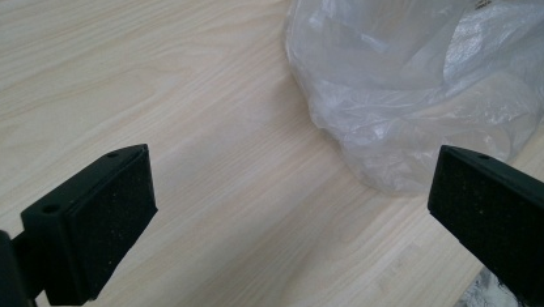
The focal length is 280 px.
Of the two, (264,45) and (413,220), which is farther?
(264,45)

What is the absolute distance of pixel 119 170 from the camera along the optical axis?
0.07m

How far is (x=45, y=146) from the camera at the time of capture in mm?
177

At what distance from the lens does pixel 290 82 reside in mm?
218

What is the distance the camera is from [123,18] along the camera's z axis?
22.2 cm

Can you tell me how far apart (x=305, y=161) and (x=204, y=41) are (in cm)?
12.4

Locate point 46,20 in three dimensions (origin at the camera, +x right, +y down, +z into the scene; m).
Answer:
(-0.170, -0.101, 0.213)

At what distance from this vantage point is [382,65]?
23.3 centimetres

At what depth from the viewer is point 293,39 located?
235mm

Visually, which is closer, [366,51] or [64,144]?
[64,144]

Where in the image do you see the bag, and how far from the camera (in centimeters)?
(411,81), 22.8 centimeters

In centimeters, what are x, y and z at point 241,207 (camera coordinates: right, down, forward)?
(-1.9, 3.4, 17.8)

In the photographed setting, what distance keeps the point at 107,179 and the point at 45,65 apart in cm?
18.8

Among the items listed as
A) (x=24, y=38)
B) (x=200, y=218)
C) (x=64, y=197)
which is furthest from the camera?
(x=24, y=38)

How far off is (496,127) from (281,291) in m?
0.20

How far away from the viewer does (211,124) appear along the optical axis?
0.20 m

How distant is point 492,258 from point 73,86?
0.24m

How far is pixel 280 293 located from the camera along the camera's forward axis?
161mm
